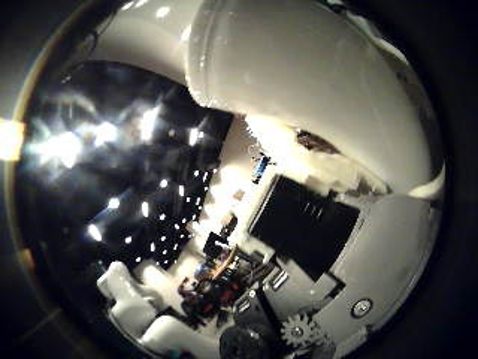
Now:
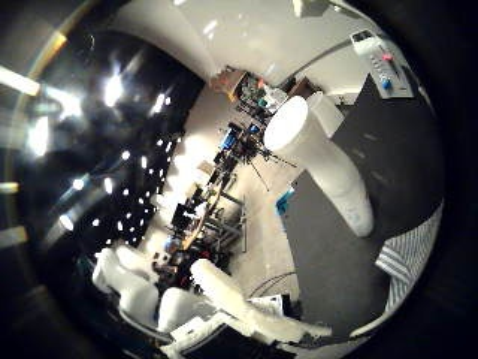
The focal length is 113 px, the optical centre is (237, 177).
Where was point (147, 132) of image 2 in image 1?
[183, 162]
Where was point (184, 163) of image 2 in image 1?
[220, 193]
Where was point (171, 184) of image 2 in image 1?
[207, 213]
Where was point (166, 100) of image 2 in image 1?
[200, 134]
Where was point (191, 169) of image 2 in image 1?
[227, 198]
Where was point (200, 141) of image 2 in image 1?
[236, 171]
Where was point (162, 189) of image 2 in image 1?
[198, 216]
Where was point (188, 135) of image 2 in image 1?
[224, 165]
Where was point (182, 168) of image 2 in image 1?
[219, 197]
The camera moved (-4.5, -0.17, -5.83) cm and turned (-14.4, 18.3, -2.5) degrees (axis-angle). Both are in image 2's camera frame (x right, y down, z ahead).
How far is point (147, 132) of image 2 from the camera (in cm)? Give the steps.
Match in image 1: (183, 162)
Lens distortion: too large to triangulate
Estimated depth: about 349.1 cm
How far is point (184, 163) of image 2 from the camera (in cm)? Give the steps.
Match in image 1: (220, 193)
Lens distortion: small
Corrected for the turn = (220, 193) rotated by (14.4, -18.3, 2.5) degrees = (180, 163)
Disparity in x = 180 - 184 = -4 px, too small to triangulate
Estimated depth: about 637.5 cm
